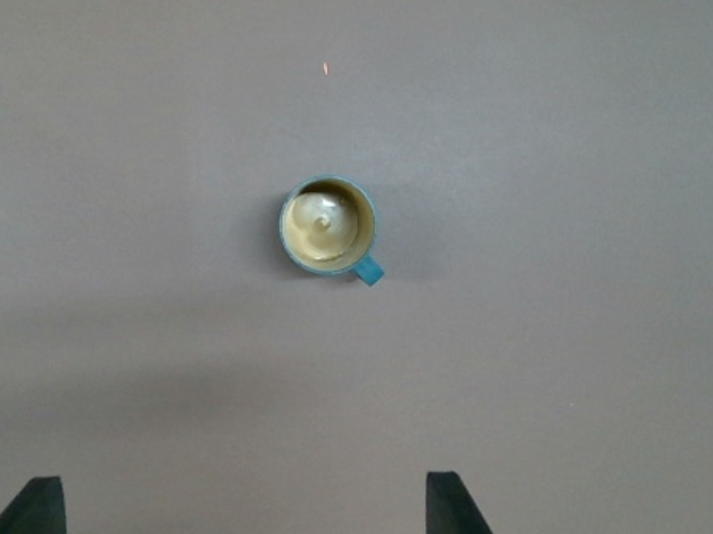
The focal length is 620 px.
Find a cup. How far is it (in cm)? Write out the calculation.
Location: (326, 218)
Edges: (321, 175), (334, 274)
Span in the image = √((334 − 321)² + (274 − 175)²) = 100 px
Real span ≈ 9.2 cm
Depth = focal length × real span ÷ span in the image = 620 × 9.2 ÷ 100 = 57.0 cm
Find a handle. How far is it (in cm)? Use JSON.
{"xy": [369, 270], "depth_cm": 57.7}
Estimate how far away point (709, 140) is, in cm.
58.8
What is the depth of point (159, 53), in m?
0.592
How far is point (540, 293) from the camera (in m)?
0.599
